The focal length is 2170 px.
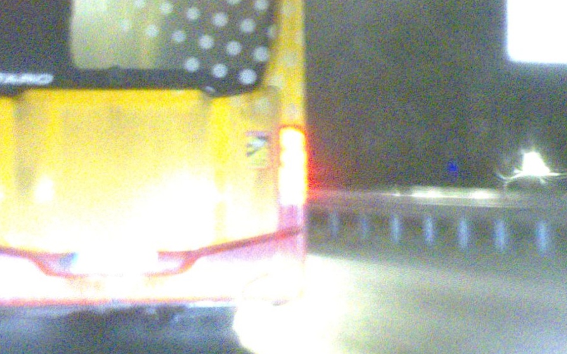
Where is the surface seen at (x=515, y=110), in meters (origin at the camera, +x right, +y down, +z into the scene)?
(2.71, -0.77, 25.39)

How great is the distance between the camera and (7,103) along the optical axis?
43.7 ft

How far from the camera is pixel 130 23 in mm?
13457

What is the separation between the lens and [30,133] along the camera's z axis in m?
13.4

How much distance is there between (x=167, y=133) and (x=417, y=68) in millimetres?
12459

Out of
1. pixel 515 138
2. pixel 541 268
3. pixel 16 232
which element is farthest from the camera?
pixel 515 138

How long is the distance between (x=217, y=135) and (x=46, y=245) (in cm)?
124

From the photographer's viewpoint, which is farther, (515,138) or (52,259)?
(515,138)

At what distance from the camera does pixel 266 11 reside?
13550 mm

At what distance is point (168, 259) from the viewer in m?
13.5

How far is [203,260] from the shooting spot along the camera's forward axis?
13.5 m

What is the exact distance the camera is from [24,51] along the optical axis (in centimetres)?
1337

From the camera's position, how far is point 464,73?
84.4 ft

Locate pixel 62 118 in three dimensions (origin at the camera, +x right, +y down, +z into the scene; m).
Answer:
(-1.35, -0.36, 13.35)

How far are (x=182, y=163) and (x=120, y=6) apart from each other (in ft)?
3.39

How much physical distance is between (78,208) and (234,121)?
1104 millimetres

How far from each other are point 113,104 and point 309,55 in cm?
126

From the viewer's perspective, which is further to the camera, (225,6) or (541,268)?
(541,268)

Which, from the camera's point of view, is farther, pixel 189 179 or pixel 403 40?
pixel 403 40

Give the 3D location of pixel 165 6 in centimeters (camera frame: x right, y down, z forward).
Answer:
(-73, -105, 1349)

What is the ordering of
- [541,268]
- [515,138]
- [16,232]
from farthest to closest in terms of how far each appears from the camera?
[515,138], [541,268], [16,232]

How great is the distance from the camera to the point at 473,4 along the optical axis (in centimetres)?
2552

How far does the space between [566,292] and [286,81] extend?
7.65 meters
